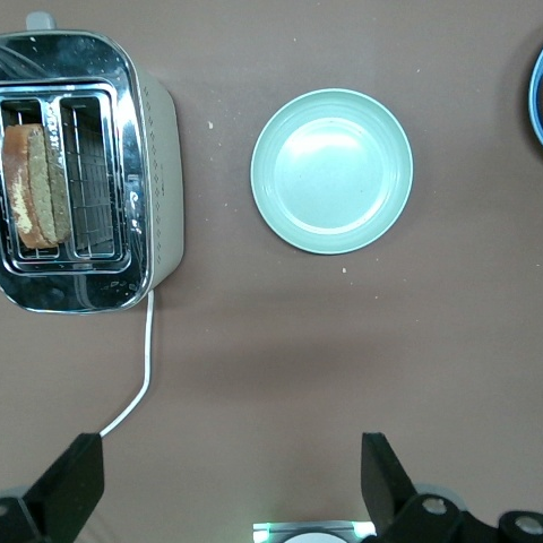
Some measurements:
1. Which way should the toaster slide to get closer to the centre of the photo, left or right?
right
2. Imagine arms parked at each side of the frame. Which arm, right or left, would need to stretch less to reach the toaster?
left
